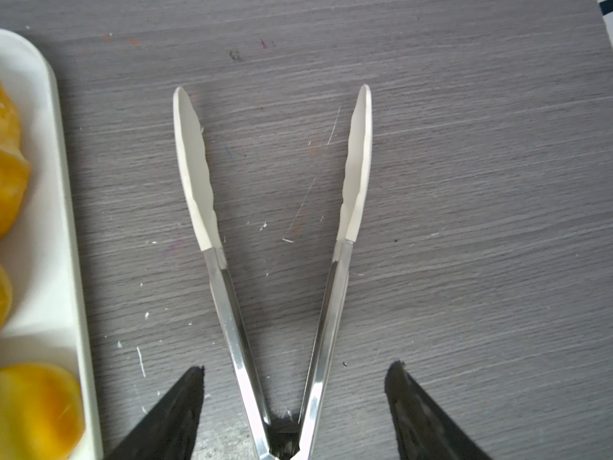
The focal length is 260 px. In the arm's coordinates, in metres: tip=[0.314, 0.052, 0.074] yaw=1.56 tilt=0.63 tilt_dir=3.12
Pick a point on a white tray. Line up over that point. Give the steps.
White tray: pixel (44, 331)
Spot straight below the gripper: (293, 338)
Error right in the image ≈ -0.143 m
Error up in the image ≈ 0.007 m
Image right, in the arm's axes = (cos(yaw), sin(yaw)) = (cos(1.56), sin(1.56)) = (0.011, 1.000)
Image up, in the arm's axes = (-sin(yaw), cos(yaw)) = (-1.000, 0.011)
Move = error right × image right + error up × image up = -0.143 × (0.011, 1.000) + 0.007 × (-1.000, 0.011) = (-0.009, -0.143) m
New position = tip + move = (0.314, 0.052) + (-0.009, -0.143) = (0.305, -0.091) m
Length of the move = √((-0.009)² + (-0.143)²) = 0.143 m
Lined up before moving (within 0.02 m)? 0.143 ≥ 0.02, so no
